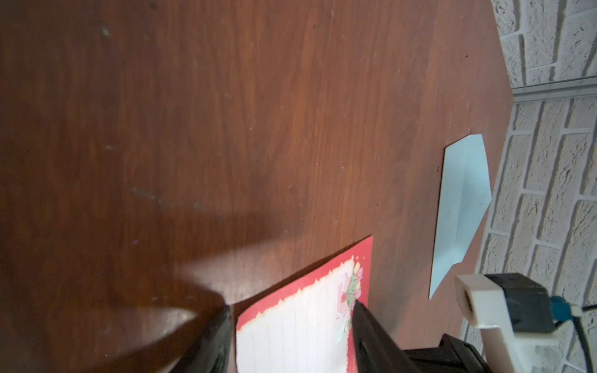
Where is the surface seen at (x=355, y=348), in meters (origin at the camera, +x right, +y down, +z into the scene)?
(0.027, 0.062, 0.090)

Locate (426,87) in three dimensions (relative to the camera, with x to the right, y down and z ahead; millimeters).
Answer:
(125, -94, 197)

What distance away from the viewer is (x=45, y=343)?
0.059m

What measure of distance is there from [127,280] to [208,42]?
8.1 centimetres

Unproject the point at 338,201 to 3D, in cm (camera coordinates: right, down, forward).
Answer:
(2.9, 0.4, 13.7)

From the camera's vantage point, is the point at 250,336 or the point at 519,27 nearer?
the point at 250,336

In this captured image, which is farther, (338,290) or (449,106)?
(449,106)

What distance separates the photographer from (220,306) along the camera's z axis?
9.4 centimetres

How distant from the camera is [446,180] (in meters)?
0.282

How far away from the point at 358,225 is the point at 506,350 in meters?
0.129

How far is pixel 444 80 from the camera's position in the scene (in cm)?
22.5

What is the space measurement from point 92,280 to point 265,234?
62 mm

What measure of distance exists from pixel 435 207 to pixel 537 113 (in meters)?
0.584

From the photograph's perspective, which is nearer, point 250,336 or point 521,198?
point 250,336

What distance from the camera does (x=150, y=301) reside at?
75 millimetres

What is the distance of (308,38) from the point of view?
0.334ft

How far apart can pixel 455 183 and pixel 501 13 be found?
281mm

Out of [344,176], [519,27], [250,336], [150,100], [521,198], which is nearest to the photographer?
[150,100]

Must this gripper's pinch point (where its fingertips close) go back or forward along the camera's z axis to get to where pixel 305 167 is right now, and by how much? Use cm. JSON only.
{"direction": "forward", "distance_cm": 1.9}

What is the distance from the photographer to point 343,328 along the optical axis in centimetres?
16.8

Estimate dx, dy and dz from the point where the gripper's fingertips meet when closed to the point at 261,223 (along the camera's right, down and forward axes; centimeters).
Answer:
(-1.4, -3.8, 0.7)

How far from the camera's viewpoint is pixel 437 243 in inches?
12.12

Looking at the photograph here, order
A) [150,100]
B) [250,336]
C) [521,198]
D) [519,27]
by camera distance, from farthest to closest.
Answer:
[521,198] > [519,27] > [250,336] > [150,100]

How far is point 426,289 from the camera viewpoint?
309 millimetres

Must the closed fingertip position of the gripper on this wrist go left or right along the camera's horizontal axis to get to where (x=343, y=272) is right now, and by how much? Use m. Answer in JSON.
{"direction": "right", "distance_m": 0.038}

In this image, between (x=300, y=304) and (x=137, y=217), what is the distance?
9.9cm

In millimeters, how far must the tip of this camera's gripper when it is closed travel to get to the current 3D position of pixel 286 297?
26
